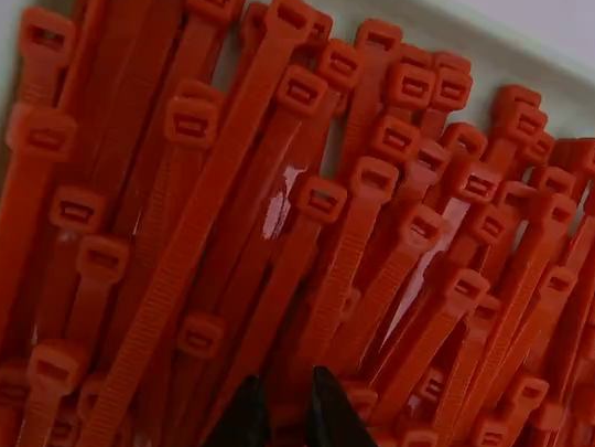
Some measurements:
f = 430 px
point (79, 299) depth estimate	3 inches
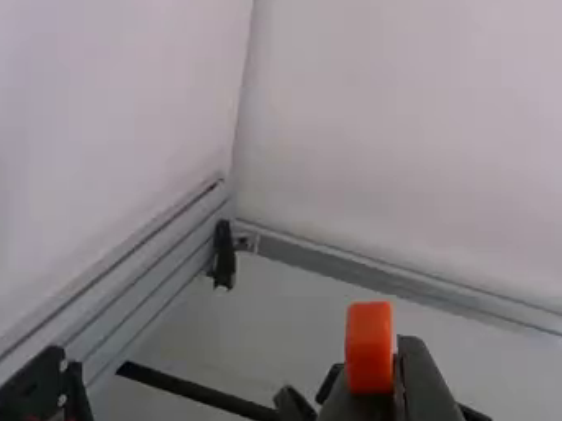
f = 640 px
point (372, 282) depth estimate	38 inches
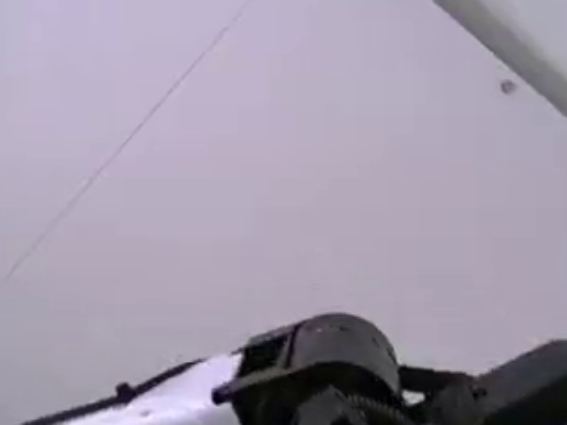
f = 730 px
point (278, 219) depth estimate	35 inches
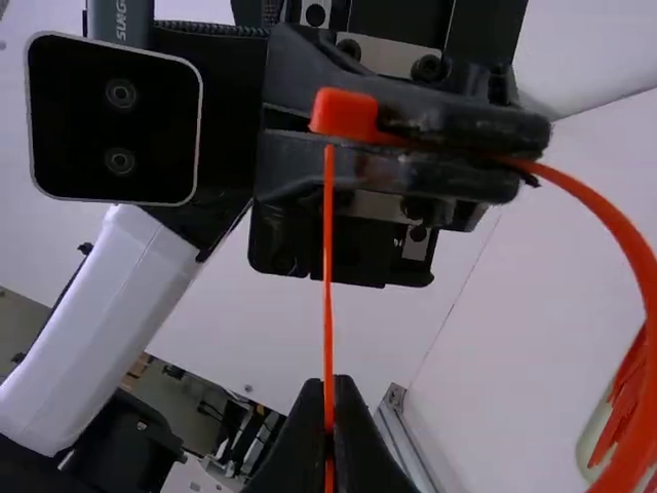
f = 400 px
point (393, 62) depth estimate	4 inches
